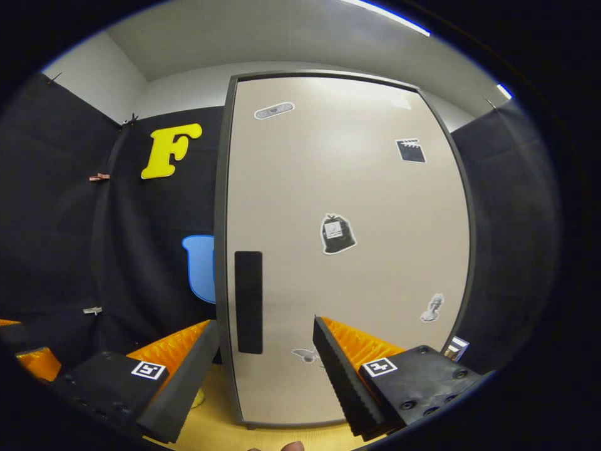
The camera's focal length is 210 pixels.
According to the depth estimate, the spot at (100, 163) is 571mm from the camera.
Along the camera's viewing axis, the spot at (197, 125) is 764mm out.
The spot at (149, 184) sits 673mm from the camera.
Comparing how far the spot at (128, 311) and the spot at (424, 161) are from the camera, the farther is the spot at (128, 311).
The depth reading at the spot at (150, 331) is 570mm.
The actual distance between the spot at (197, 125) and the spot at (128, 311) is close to 1016mm.
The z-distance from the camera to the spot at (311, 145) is 230mm.
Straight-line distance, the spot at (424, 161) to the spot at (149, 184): 927mm.
